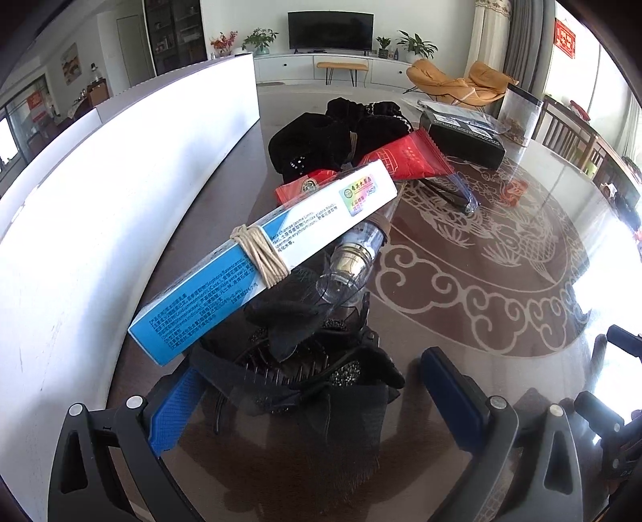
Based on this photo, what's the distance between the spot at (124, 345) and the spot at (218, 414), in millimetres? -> Approximately 77 millimetres.
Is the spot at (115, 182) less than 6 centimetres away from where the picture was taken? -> No
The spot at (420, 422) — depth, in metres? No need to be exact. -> I'd estimate 0.10 metres.
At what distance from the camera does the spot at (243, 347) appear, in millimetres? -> Its depth is about 118 millimetres.
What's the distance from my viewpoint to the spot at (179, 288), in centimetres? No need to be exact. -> Depth: 8 centimetres.
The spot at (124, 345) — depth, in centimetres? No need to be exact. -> Around 12 centimetres.
